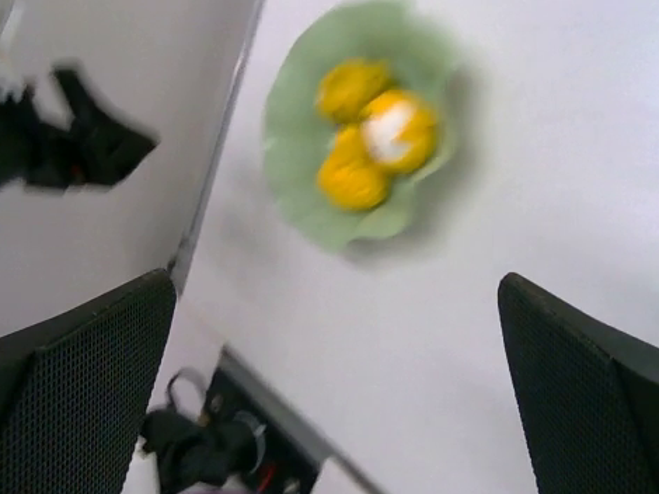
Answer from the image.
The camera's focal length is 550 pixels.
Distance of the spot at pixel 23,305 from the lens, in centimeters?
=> 75.5 cm
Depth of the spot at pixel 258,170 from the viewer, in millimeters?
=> 664 mm
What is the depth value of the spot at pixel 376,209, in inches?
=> 20.5 in
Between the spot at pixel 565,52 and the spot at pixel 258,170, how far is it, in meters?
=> 0.372 m
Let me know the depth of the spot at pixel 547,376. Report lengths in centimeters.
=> 11.1 cm
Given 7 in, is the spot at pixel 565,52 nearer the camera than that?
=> no
